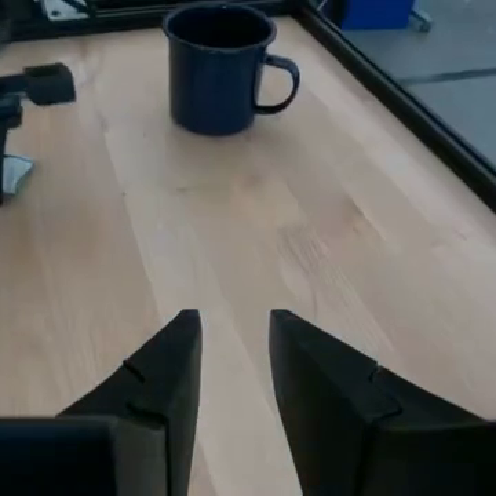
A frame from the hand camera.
How far would the fingers have to move in a straight line to touch the black mug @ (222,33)?
Answer:
Around 38.2 centimeters
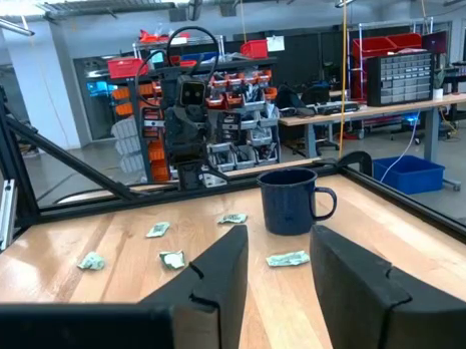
How far would the fingers have to move in a straight line to touch the black mug?
Answer:
Around 39.7 centimeters
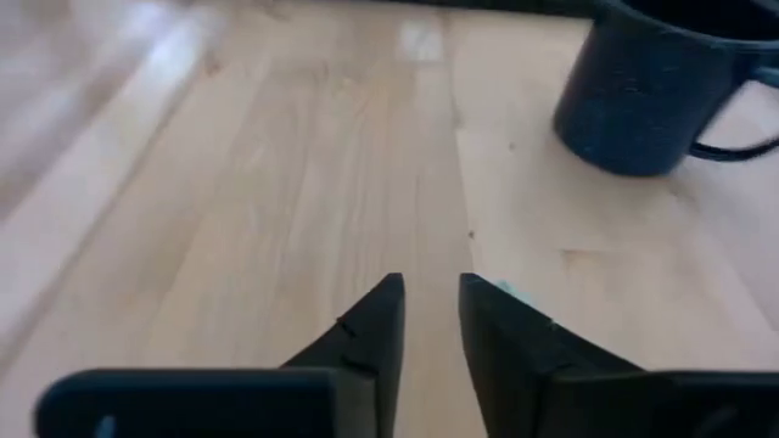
How far would the fingers have to move in a straight line to touch the black mug?
Answer:
Around 18.2 centimeters
